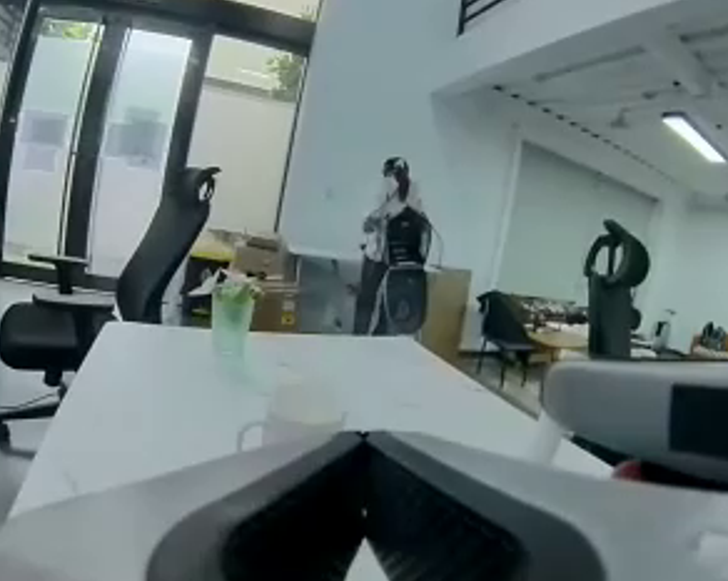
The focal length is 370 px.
(1) How far into the scene is the point at (464,200), counting from the camera (m)?
Solution: 3.50
(2) In this picture, how far from the camera is the point at (11,120) (m)?
Solution: 2.24
(3) Where along the depth axis is the point at (48,240), counting from the camera (m)?
Solution: 2.64
(4) Which object has the greater depth, the point at (118,283) or the point at (135,83)?
Solution: point at (135,83)
(5) So how far away from us is the point at (183,288) in this picture (m)?
Solution: 2.87
(6) Please determine how far apart the point at (56,18) and the point at (118,283) are. (in m)
Solution: 2.77
(7) distance from the point at (183,288) to the point at (464,200) (m)?
Solution: 2.66
(8) Determine whether the point at (56,18) is located at a distance greater than 1m from the camera. (yes/no)
Solution: yes
